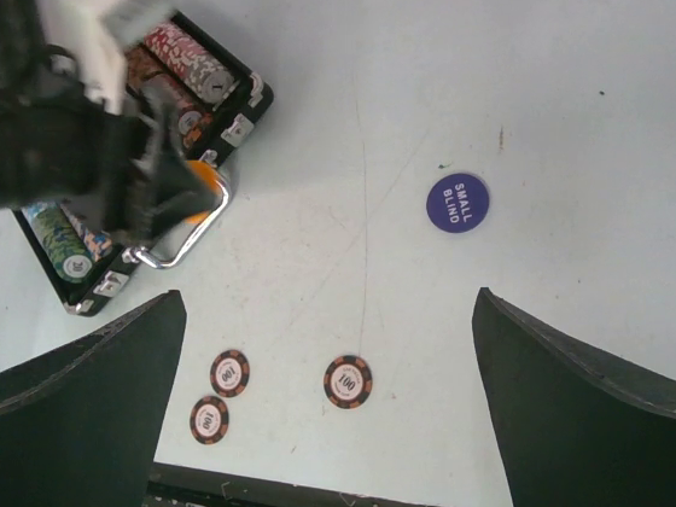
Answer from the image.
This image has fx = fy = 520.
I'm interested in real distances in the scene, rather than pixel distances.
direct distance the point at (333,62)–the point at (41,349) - 17.1 inches
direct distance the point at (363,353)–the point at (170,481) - 8.4 inches
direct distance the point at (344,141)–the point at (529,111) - 6.1 inches
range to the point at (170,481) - 17.9 inches
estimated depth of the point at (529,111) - 15.6 inches
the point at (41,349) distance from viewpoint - 22.1 inches
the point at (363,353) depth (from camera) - 16.0 inches
